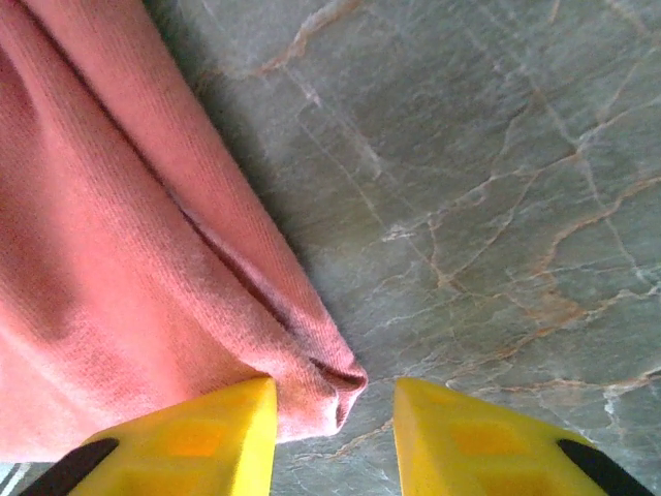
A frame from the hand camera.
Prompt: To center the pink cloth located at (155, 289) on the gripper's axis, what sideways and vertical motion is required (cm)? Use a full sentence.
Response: It's 4.0 cm to the left and 2.5 cm up in the gripper's frame.

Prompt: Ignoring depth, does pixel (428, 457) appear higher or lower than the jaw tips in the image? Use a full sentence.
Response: In the image, pixel (428, 457) appears lower than the jaw tips.

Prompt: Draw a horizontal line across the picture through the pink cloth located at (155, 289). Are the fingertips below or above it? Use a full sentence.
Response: The fingertips appear below the pink cloth located at (155, 289) in the picture.

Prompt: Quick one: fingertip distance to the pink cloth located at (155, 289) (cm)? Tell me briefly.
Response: 4.7 cm.

